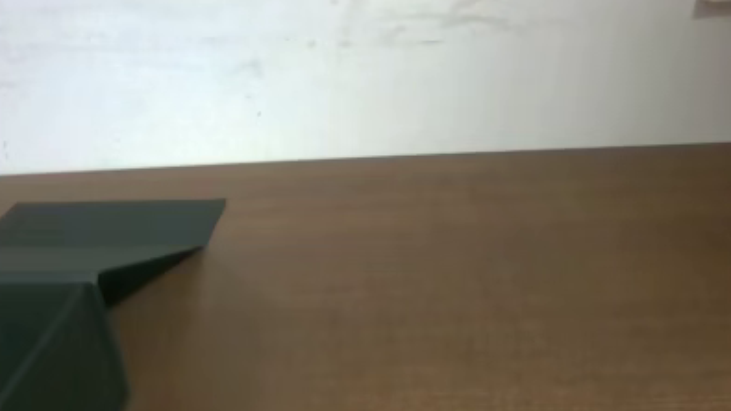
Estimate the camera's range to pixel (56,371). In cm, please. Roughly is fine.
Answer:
26 centimeters.
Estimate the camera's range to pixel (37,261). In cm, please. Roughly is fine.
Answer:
42 centimeters.
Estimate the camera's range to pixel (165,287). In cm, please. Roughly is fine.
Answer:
44 centimeters.
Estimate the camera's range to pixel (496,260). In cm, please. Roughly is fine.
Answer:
45 centimeters.
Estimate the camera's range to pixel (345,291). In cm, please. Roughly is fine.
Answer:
42 centimeters.
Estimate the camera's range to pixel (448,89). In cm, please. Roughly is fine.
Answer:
60 centimeters.
